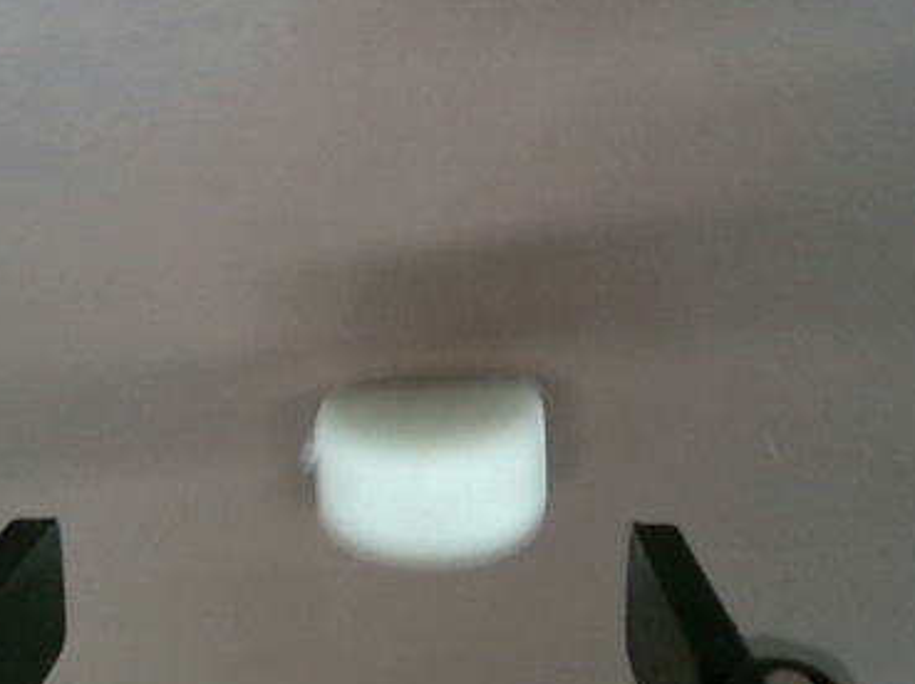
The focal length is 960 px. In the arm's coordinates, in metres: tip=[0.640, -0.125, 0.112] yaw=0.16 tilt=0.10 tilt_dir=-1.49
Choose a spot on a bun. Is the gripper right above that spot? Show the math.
Bun: at (435, 469)
Spot straight below the gripper: (371, 361)
Gap right in the picture ≈ 0.017 m
Gap up in the picture ≈ -0.013 m
Picture right, in the arm's axes = (cos(yaw), sin(yaw)) = (cos(0.16), sin(0.16)) = (0.987, 0.159)
Picture up, in the arm's axes = (-sin(yaw), cos(yaw)) = (-0.159, 0.987)
Move = gap right * picture right + gap up * picture up = 0.017 * (0.987, 0.159) + (-0.013) * (-0.159, 0.987) = (0.019, -0.010) m
New position = tip + move = (0.640, -0.125) + (0.019, -0.010) = (0.659, -0.135) m
Length of the move = sqrt(0.019^2 + (-0.010)^2) = 0.021 m
Lined up (within 0.02 m)? 0.021 >= 0.02, so no
